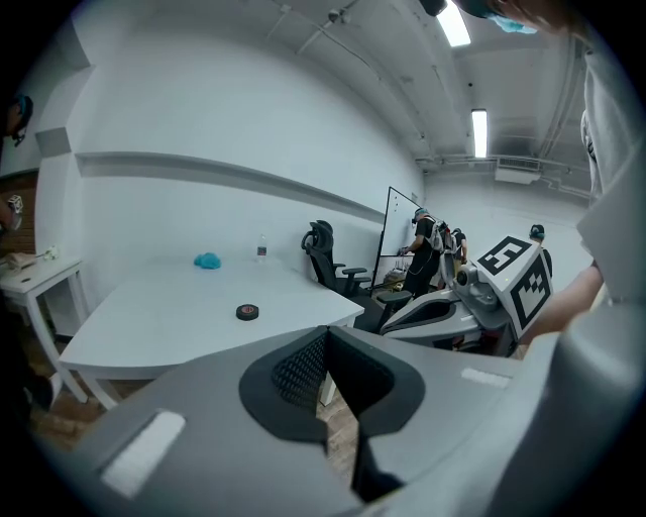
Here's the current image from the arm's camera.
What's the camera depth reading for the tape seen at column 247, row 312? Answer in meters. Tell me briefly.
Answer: Around 0.45 m.
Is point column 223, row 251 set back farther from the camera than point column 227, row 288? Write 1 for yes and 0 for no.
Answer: 1
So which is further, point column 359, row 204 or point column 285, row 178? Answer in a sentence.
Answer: Point column 359, row 204 is further away.
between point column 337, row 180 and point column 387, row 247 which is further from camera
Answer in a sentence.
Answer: Point column 387, row 247 is the more distant one.
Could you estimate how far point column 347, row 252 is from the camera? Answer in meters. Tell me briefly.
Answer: Maybe 2.13 m.
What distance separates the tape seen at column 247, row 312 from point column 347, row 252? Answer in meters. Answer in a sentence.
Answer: The distance is about 1.79 m.
